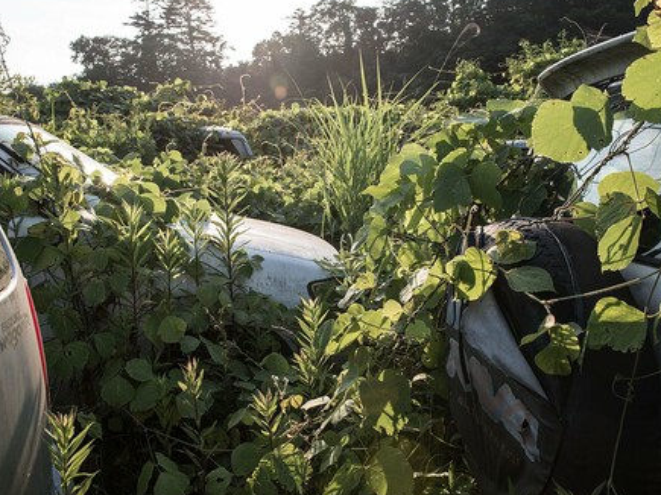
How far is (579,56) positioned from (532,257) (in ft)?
3.04

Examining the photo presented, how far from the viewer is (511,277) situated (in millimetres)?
1810

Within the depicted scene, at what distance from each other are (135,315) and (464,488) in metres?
1.53

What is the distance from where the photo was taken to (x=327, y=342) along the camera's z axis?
2.56 meters

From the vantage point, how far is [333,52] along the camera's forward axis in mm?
50782

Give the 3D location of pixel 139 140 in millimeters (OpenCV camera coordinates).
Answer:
(-2590, -1449, 9526)

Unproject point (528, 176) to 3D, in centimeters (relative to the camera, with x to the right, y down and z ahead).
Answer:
(71, -25, 252)

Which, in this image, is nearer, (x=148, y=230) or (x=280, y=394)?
(x=280, y=394)

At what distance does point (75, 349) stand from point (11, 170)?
1283 millimetres

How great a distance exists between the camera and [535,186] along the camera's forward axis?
2.49 metres

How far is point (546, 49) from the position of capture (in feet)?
57.1

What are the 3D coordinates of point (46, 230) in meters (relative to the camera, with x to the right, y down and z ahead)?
(-1.20, -0.07, 2.97)

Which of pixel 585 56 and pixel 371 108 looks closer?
pixel 585 56

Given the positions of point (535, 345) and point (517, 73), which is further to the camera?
point (517, 73)

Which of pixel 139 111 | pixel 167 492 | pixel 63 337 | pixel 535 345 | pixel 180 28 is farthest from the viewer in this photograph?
pixel 180 28

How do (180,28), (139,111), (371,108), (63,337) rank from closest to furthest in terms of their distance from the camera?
(63,337) → (371,108) → (139,111) → (180,28)

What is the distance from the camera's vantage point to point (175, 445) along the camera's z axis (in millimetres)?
3128

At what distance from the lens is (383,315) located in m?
2.41

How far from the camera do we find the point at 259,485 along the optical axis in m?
2.16

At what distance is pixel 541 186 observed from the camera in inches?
96.8

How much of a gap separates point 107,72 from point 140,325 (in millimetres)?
58068

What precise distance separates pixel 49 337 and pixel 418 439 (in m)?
1.63

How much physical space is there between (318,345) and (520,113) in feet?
3.52
